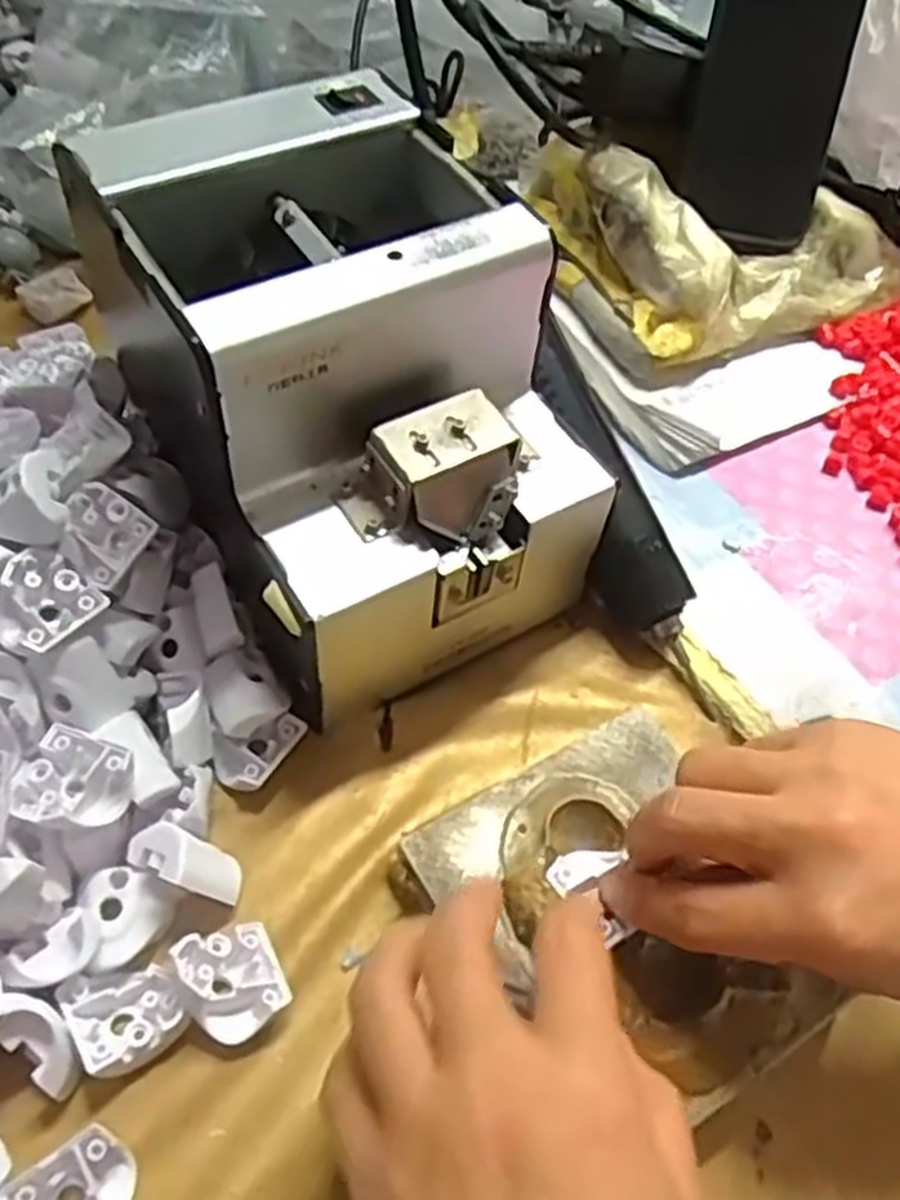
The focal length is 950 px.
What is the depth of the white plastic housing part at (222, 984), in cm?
29.6
